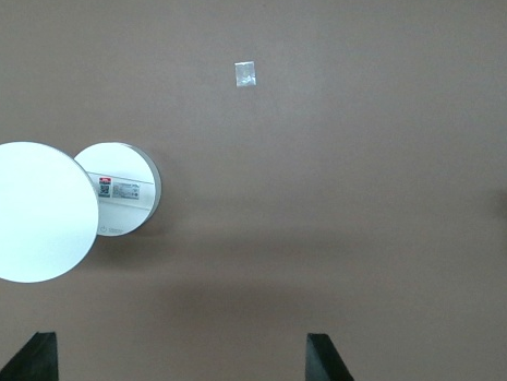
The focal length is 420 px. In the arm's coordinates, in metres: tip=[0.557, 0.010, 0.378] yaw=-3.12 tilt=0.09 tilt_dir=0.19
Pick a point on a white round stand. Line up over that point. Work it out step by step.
White round stand: at (119, 190)
Spot straight below the gripper: (227, 199)
Error right in the image ≈ -0.135 m
Error up in the image ≈ 0.017 m
Image right, in the arm's axes = (cos(yaw), sin(yaw)) = (cos(-3.12), sin(-3.12)) = (-1.000, -0.022)
Image up, in the arm's axes = (-sin(yaw), cos(yaw)) = (0.022, -1.000)
Move = error right × image right + error up × image up = -0.135 × (-1.000, -0.022) + 0.017 × (0.022, -1.000) = (0.135, -0.014) m
New position = tip + move = (0.557, 0.010) + (0.135, -0.014) = (0.692, -0.004) m
Distance to move = √(0.135² + (-0.014)²) = 0.136 m
Lined up before the move (within 0.02 m)? 0.136 ≥ 0.02, so no
